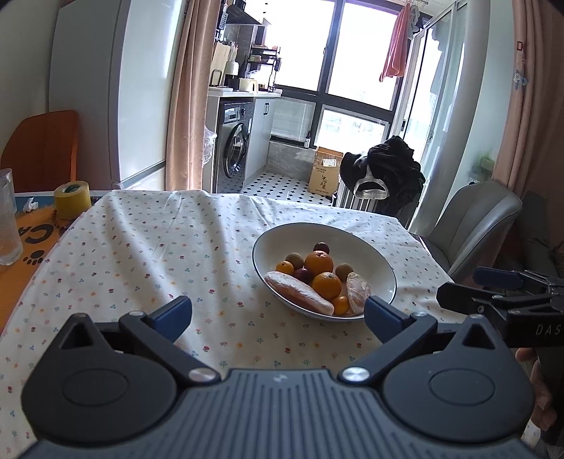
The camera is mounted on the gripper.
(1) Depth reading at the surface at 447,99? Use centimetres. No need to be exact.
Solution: approximately 115 cm
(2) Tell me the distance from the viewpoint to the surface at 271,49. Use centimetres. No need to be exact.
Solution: approximately 229 cm
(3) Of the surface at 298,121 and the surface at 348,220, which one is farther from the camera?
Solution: the surface at 298,121
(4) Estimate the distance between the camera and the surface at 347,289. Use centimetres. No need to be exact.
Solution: approximately 32 cm
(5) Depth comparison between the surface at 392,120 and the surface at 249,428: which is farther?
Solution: the surface at 392,120
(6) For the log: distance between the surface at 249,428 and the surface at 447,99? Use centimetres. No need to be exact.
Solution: approximately 171 cm
